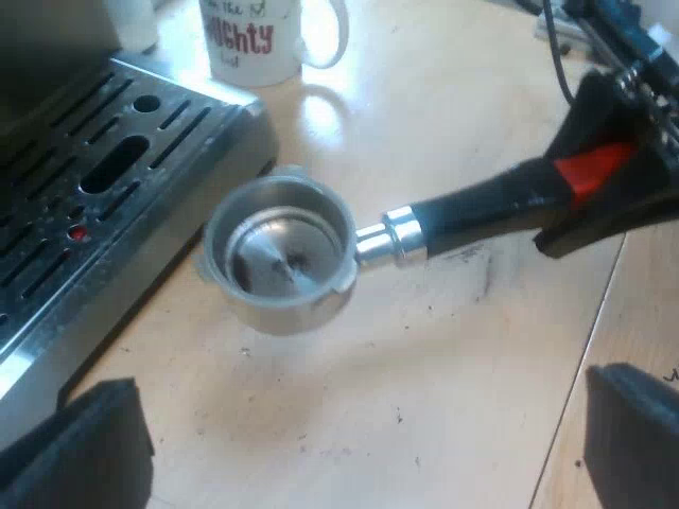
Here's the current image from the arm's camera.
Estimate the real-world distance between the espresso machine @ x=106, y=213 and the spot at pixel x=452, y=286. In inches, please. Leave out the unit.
8.6

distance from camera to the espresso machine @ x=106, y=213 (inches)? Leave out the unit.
14.9

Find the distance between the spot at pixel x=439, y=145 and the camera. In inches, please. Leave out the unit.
20.0

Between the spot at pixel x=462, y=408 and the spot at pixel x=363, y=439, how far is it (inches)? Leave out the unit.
2.4

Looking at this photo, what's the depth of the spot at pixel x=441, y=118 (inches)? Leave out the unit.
20.8

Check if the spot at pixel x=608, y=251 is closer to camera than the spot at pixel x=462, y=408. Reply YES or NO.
NO

